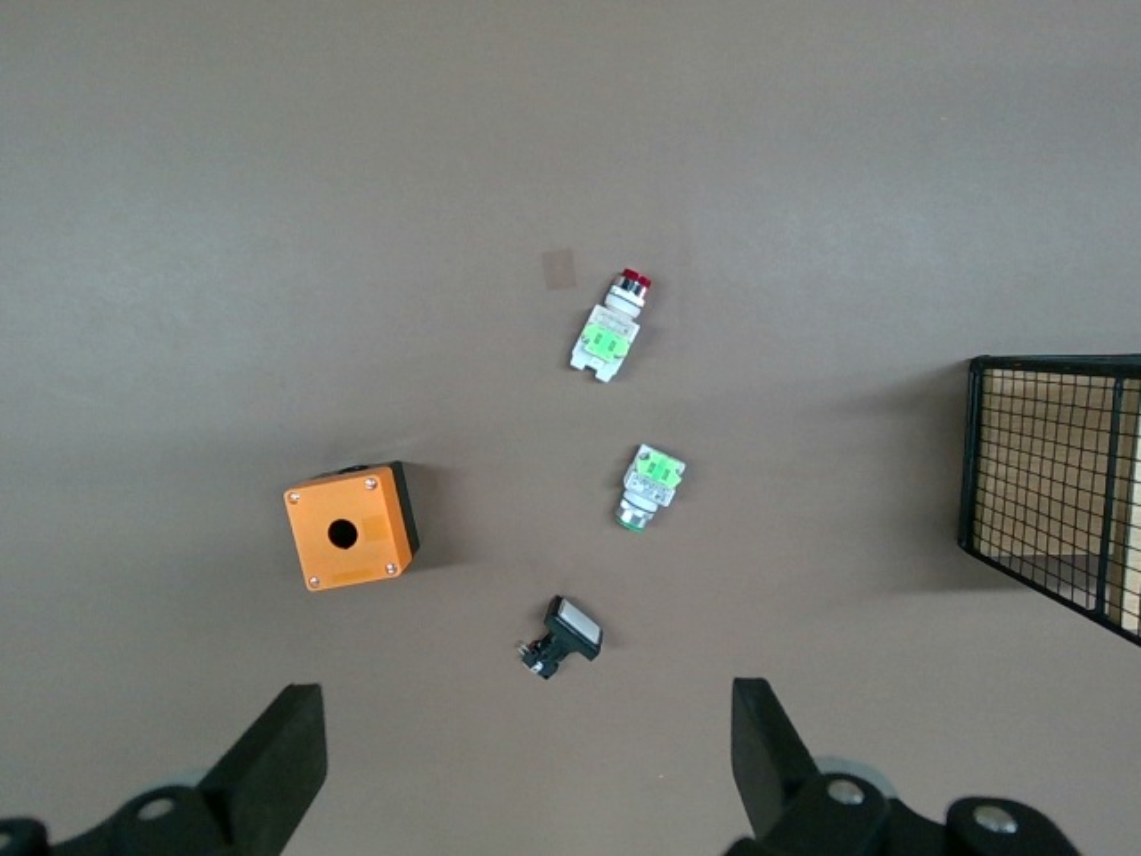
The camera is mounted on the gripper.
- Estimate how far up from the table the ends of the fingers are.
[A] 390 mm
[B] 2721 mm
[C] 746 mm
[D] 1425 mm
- A
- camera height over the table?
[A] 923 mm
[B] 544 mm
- B
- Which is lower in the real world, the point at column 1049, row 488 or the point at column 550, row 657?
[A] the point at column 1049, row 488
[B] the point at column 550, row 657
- B
